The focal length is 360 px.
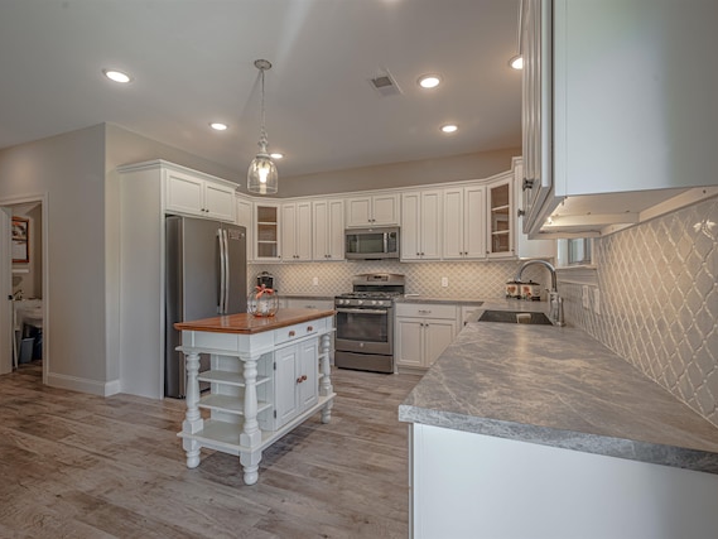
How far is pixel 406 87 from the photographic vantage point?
2.90 metres

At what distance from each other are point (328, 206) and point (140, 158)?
7.35 feet

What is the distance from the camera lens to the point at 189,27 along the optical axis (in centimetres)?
217

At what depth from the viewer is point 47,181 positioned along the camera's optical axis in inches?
156

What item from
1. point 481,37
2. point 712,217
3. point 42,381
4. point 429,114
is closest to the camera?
point 712,217

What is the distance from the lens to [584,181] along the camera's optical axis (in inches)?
28.5

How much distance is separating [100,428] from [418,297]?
136 inches

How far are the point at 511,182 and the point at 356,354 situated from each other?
2.62 meters

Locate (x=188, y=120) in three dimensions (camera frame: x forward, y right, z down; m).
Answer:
(3.50, -1.64, -1.43)

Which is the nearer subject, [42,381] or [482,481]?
[482,481]

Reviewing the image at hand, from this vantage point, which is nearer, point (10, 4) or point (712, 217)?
point (712, 217)

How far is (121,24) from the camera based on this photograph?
2.15m

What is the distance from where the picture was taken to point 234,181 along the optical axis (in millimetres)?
5301

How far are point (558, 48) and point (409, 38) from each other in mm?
1837

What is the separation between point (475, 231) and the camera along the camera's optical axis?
424cm

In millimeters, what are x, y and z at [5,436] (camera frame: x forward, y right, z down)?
(2701, -2633, 1241)

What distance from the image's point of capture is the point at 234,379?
2.30m

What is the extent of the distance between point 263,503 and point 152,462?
913 millimetres

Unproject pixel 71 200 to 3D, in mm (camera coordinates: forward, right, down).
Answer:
(3781, -3000, -723)

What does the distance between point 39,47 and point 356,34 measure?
2.08 meters

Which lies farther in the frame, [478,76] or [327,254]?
[327,254]

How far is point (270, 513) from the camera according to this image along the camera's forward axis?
1.83m

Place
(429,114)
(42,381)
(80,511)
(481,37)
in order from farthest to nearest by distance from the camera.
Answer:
(42,381) > (429,114) > (481,37) > (80,511)
